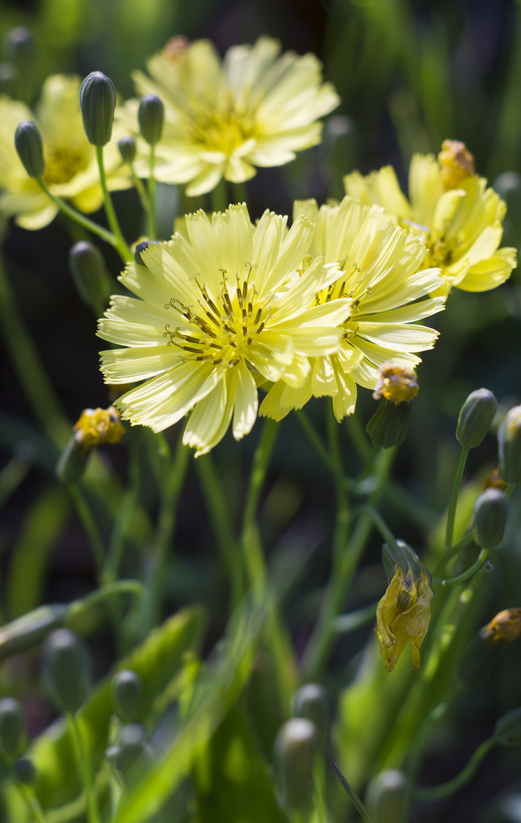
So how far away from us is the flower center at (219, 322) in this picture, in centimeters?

Approx. 10.5 cm

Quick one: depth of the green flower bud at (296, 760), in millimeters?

Approx. 94 mm

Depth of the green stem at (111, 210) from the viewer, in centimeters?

Approx. 10.8 cm

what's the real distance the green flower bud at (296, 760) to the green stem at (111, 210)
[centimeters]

Approx. 5.5 cm

